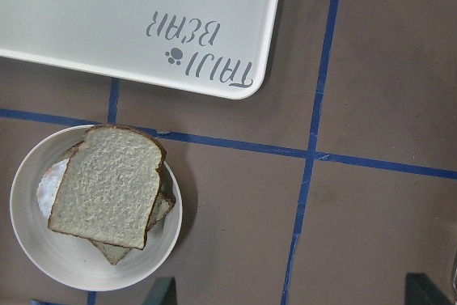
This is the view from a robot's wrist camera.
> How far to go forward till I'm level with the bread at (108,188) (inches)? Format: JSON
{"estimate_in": 10.3}
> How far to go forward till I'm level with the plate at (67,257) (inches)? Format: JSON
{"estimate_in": 11.5}
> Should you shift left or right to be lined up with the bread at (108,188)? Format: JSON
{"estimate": "left"}
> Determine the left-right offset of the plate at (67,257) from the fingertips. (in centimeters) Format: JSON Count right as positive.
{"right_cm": -25.1}
